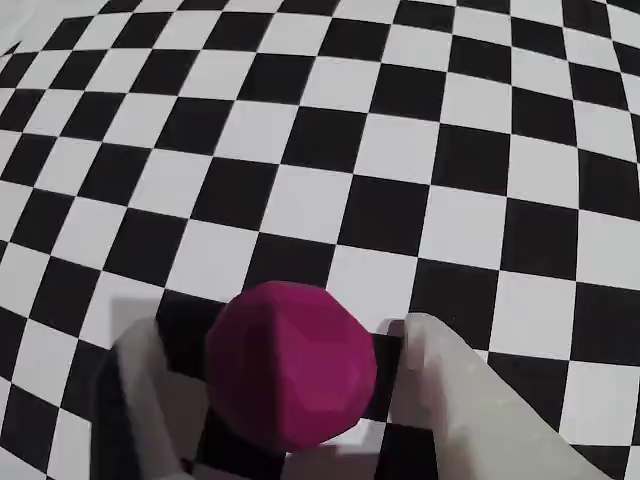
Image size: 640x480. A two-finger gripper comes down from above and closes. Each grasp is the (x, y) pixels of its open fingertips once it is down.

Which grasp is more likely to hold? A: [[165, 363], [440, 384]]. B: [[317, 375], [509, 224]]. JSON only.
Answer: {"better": "A", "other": "finger_hits_object"}

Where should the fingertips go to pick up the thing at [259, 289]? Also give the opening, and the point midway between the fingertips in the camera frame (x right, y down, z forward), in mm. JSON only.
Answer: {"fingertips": [[195, 449], [403, 302]], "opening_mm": 56, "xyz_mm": [-13, 30, 111]}

